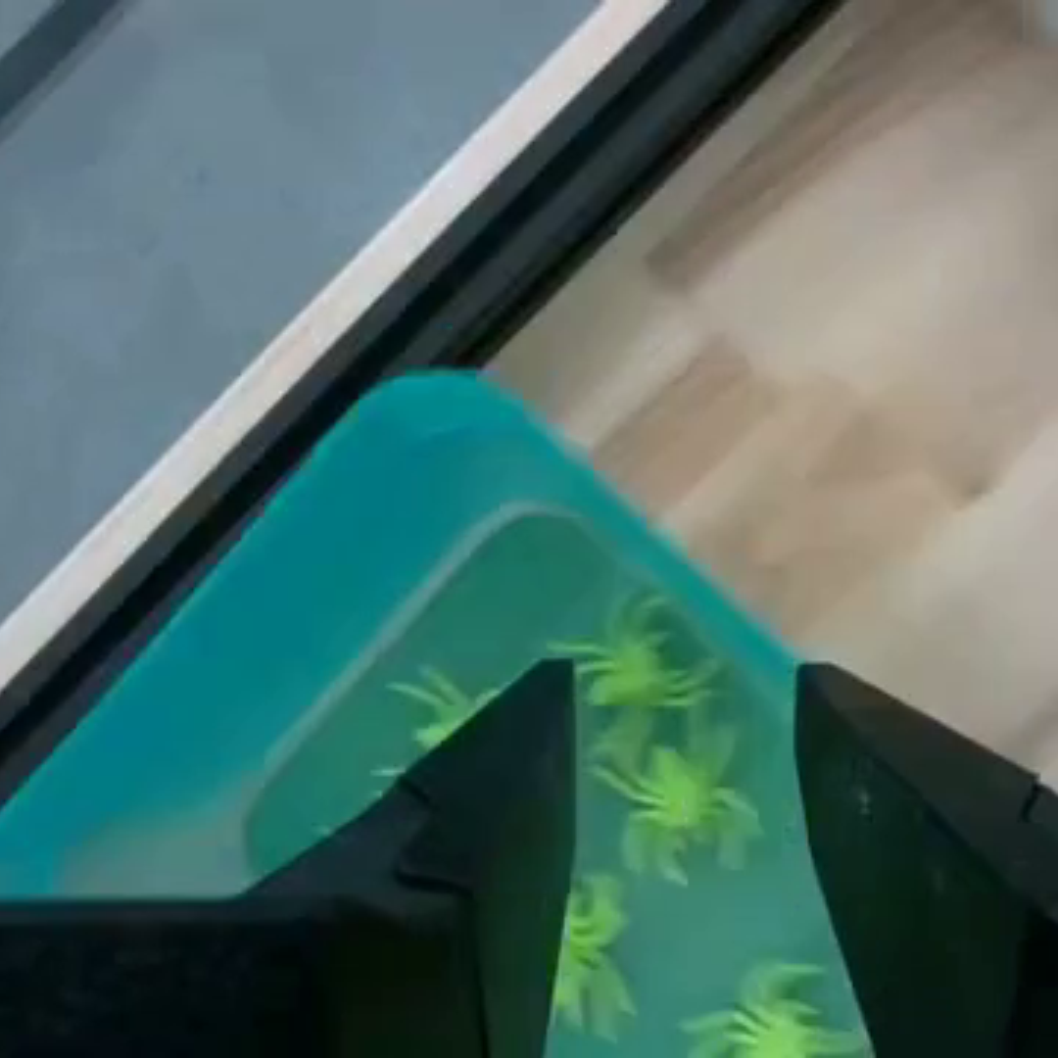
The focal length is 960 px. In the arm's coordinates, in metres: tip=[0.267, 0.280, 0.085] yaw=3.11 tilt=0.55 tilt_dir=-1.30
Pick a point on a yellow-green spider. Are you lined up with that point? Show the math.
Yellow-green spider: at (689, 812)
Spot straight below the gripper: (731, 703)
Gap right in the image ~ -0.009 m
Gap up in the image ~ -0.021 m
Image right, in the arm's axes = (cos(yaw), sin(yaw)) = (cos(3.11), sin(3.11)) = (-1.000, 0.032)
Image up, in the arm's axes = (-sin(yaw), cos(yaw)) = (-0.032, -1.000)
Move = gap right * image right + gap up * image up = -0.009 * (-1.000, 0.032) + (-0.021) * (-0.032, -1.000) = (0.010, 0.021) m
Goal = tip + move = (0.267, 0.280) + (0.010, 0.021) = (0.277, 0.301) m
Distance to move = sqrt(0.010**2 + 0.021**2) = 0.023 m
Lined up (within 0.02 m)? 0.023 >= 0.02, so no
